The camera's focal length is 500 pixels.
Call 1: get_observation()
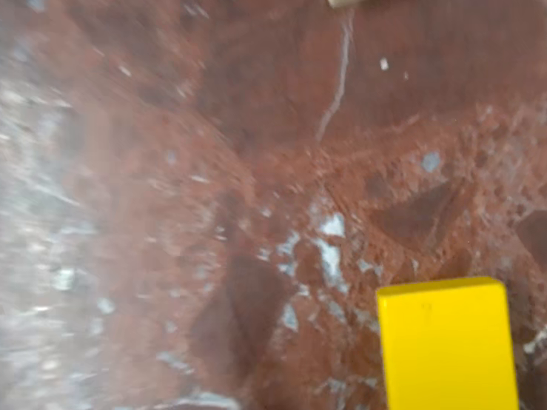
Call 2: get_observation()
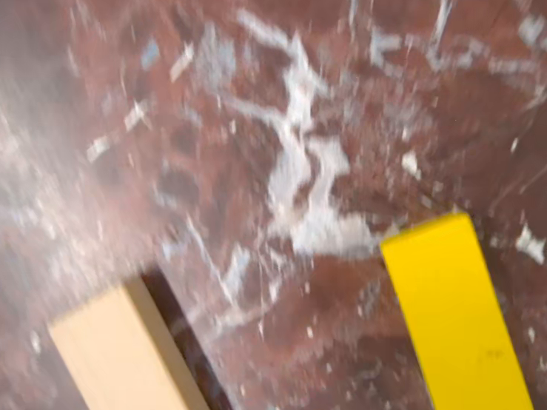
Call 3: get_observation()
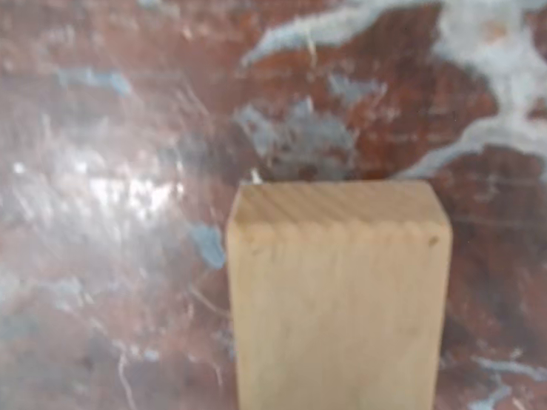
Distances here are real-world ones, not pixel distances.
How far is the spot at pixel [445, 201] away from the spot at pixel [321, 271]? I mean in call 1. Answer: 37 mm.
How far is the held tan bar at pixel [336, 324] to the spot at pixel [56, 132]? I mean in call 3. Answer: 50 mm.
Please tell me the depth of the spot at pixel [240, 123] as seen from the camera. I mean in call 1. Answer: 135 mm.
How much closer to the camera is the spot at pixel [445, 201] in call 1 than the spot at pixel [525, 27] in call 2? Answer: 34 mm.
